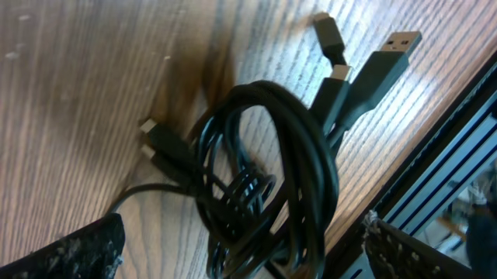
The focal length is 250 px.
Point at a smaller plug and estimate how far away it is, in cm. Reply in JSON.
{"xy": [330, 38], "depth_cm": 12.8}
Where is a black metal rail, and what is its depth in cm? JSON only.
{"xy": [443, 155], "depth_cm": 19.9}
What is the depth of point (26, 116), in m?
0.138
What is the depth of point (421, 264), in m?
0.066
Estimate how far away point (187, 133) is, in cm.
16.3
